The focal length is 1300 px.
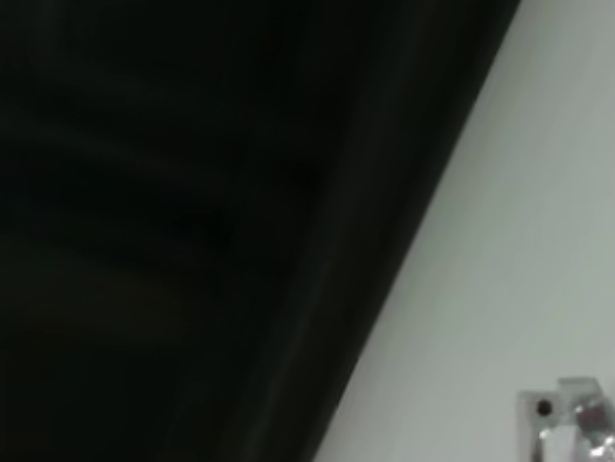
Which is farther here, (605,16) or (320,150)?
(320,150)

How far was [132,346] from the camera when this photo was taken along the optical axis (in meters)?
4.152

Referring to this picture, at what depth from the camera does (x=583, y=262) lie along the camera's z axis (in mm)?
2123

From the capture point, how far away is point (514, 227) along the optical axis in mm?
2637

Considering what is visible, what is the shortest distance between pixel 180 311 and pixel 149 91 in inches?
31.48

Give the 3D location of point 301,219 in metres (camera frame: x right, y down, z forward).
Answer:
(-0.019, -0.034, 3.761)

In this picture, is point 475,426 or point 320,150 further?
point 320,150

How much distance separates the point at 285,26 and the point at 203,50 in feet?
0.766

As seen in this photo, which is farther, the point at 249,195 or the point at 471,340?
the point at 249,195

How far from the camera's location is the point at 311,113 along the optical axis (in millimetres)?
3518

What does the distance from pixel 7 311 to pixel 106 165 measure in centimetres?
68.8

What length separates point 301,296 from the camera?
3838 millimetres

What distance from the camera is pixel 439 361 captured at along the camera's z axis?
2.993 meters

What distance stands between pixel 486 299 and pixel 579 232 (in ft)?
1.767

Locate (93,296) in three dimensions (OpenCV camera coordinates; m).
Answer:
(-0.653, 0.201, 4.036)

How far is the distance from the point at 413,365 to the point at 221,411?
1.191m

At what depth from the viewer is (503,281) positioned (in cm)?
260.1

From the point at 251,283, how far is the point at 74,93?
0.800 m

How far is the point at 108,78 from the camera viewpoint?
351.9 centimetres

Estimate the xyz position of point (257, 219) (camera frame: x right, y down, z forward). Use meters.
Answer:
(-0.144, -0.034, 3.780)

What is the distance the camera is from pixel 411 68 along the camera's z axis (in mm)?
3213
